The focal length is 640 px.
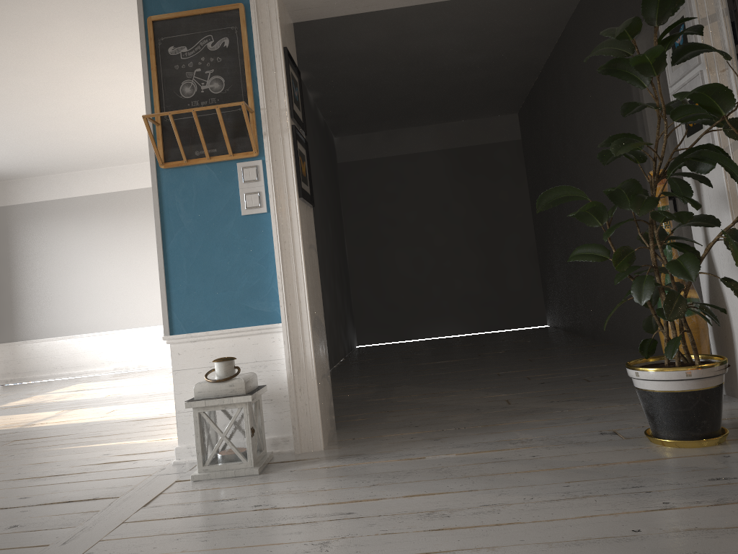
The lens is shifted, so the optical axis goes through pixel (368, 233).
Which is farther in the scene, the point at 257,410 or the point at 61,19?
the point at 61,19

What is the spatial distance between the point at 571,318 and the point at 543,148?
2.02 m

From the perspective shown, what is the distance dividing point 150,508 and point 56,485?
0.79 meters

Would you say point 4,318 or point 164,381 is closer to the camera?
point 164,381

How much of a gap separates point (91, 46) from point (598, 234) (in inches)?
185

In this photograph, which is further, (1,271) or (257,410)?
(1,271)

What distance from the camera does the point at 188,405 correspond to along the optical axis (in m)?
2.66

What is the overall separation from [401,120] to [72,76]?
14.0 ft

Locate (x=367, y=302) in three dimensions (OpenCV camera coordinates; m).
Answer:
(-0.02, 0.97, 8.98)

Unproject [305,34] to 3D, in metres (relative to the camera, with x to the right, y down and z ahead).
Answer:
(-0.55, -1.74, 5.57)

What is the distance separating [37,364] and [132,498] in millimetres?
7908

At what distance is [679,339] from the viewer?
2345mm

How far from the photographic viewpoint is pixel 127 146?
8.43 m

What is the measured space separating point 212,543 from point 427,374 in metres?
3.38

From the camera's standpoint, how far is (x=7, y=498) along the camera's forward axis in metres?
2.69

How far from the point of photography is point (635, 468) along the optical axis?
7.08 feet

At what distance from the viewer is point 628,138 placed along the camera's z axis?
2.42 metres

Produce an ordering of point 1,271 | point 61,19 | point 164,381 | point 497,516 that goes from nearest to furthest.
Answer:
point 497,516, point 61,19, point 164,381, point 1,271

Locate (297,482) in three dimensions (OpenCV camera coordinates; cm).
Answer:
(-27, 95, 244)

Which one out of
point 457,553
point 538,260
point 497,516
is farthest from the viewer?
point 538,260

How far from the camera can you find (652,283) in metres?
2.36

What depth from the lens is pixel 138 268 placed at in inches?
366

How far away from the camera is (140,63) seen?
19.0ft
